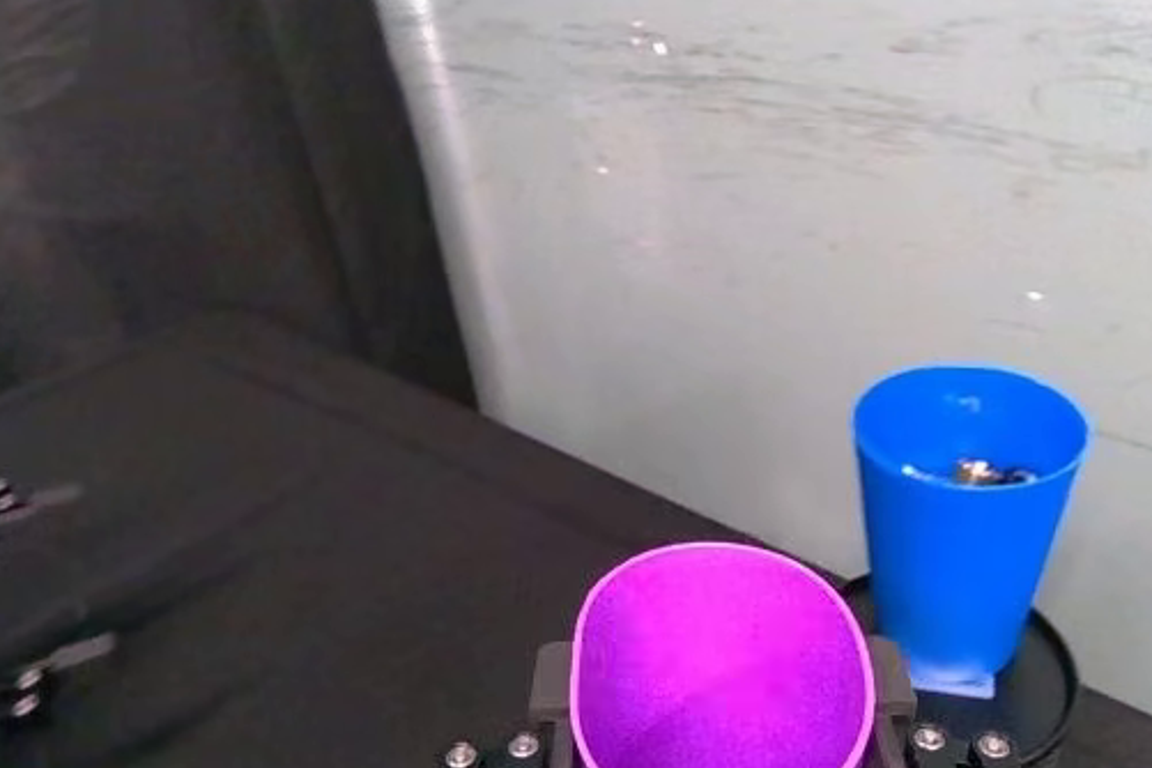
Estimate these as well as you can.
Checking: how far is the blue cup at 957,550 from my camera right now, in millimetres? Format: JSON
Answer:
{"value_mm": 238}
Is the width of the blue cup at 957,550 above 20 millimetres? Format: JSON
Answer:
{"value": true}
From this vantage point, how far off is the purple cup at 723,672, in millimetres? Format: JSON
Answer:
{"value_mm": 172}
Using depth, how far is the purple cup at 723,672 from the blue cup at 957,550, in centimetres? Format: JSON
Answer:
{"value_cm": 9.5}
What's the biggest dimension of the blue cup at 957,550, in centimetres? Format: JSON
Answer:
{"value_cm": 9.4}
